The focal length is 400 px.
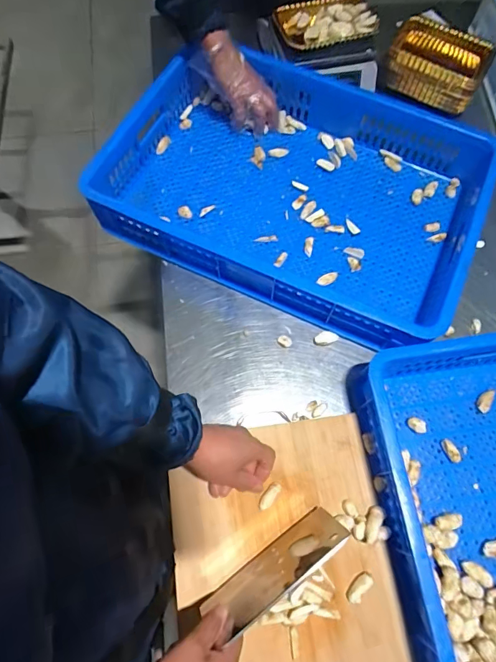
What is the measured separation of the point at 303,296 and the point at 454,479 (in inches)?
13.40

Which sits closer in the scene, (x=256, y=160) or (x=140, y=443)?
(x=140, y=443)

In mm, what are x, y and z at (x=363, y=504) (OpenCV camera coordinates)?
(156, 234, 525)

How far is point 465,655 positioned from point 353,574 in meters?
0.144

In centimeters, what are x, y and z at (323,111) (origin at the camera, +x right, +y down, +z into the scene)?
(14.1, -40.6, 75.6)

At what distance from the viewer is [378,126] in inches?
28.92

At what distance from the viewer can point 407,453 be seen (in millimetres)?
544

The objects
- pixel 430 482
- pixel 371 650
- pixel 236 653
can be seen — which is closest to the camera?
pixel 236 653

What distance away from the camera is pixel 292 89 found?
2.444ft

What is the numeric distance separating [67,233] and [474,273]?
1.453 meters

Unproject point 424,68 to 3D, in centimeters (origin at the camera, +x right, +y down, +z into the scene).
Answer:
(32.6, -48.2, 75.3)

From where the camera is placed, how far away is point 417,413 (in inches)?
23.03

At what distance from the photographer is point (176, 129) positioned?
802 millimetres

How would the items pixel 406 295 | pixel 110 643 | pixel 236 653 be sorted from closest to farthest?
pixel 110 643
pixel 236 653
pixel 406 295

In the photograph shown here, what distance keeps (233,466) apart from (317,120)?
0.662 meters

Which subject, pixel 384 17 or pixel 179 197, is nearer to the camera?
pixel 179 197

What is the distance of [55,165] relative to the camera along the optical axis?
1630 millimetres

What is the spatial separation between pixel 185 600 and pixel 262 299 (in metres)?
0.438

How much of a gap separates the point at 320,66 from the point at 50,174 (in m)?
1.282

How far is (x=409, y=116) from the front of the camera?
0.702m

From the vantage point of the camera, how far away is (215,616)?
16.13 inches

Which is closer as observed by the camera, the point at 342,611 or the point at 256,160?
the point at 342,611

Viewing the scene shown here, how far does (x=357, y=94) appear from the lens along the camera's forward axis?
69.9cm
